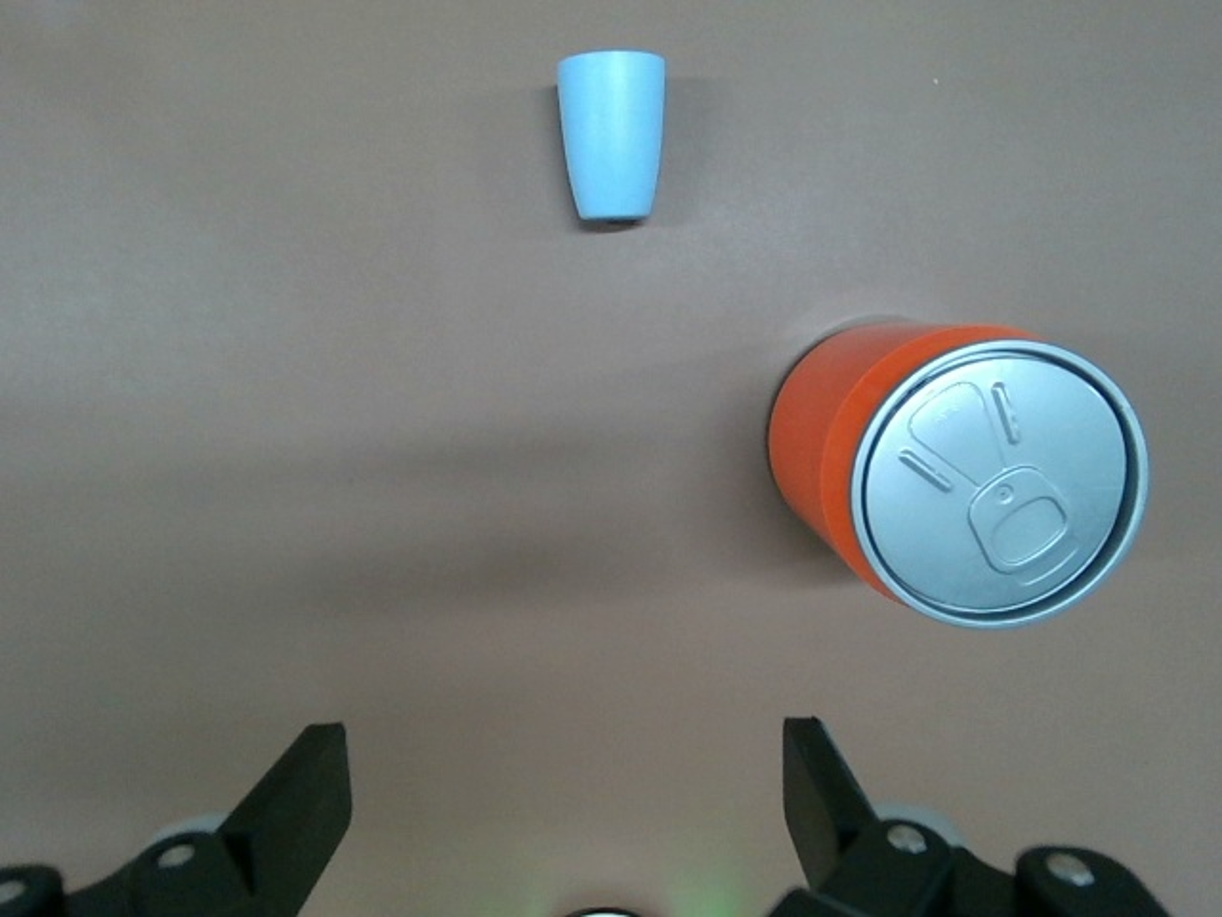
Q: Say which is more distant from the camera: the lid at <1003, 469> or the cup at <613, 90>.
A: The cup.
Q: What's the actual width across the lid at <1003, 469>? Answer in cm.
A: 16.4 centimeters.
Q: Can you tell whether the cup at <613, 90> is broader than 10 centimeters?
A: No.
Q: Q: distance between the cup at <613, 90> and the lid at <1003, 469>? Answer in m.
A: 0.344 meters.
